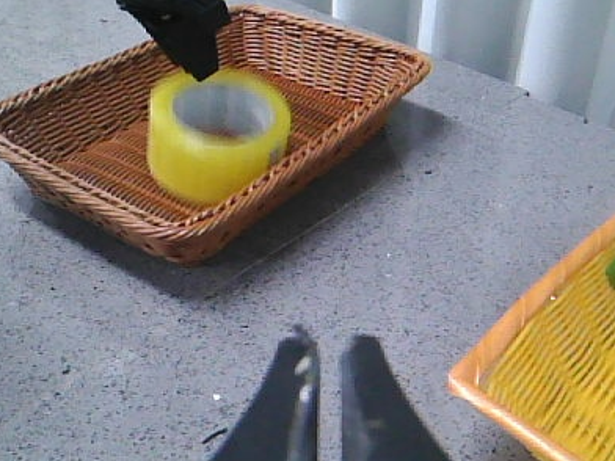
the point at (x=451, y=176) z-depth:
65.1 centimeters
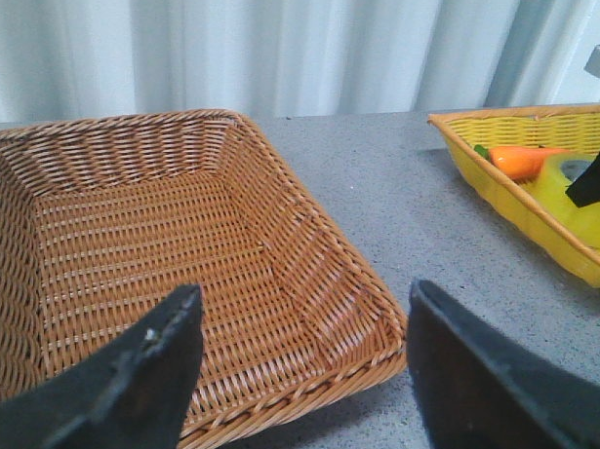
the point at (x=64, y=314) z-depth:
33.1 centimeters
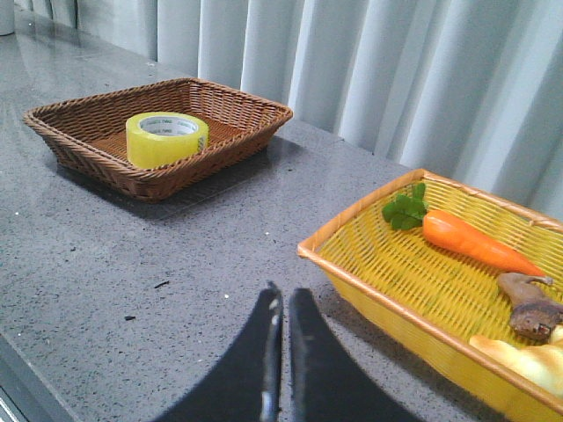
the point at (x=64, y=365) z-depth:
33.2 centimeters
